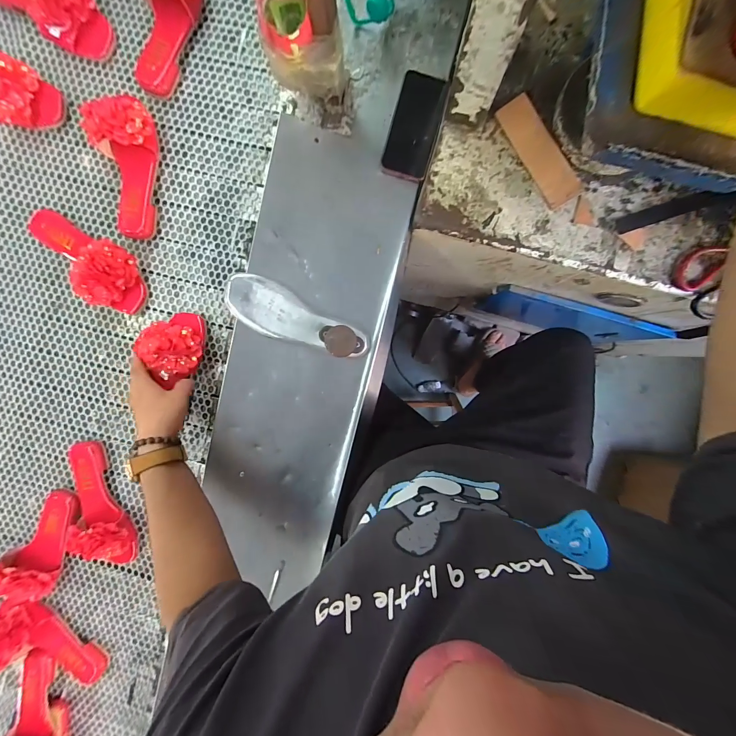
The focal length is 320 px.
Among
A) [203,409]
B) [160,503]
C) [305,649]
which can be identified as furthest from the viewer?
[203,409]

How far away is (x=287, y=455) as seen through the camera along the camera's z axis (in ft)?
1.850

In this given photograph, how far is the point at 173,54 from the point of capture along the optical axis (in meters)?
0.553

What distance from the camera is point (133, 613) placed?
0.632 metres

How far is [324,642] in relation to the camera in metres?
0.255

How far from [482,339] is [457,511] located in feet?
3.002

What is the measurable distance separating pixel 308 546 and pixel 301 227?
0.555 m

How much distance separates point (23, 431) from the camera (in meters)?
0.630

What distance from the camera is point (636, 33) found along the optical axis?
0.308m

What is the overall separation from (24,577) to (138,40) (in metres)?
0.988

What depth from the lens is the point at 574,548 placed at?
12.46 inches

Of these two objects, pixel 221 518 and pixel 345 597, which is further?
pixel 221 518

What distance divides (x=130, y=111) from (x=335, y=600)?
2.490ft

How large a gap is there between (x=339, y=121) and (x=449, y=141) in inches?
7.34

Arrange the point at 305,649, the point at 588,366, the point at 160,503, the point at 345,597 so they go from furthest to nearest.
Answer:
the point at 588,366, the point at 160,503, the point at 345,597, the point at 305,649

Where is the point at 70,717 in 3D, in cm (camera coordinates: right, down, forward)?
(-59.6, 70.2, 64.0)

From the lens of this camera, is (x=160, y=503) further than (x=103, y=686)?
No

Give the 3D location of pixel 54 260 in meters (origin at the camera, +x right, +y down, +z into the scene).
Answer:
(-0.585, -0.201, 0.597)

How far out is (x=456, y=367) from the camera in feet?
4.064

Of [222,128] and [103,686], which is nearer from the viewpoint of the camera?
[222,128]

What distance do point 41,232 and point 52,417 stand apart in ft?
1.122

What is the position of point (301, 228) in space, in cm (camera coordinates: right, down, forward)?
(-11.0, -23.0, 52.7)

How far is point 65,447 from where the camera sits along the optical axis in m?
0.622
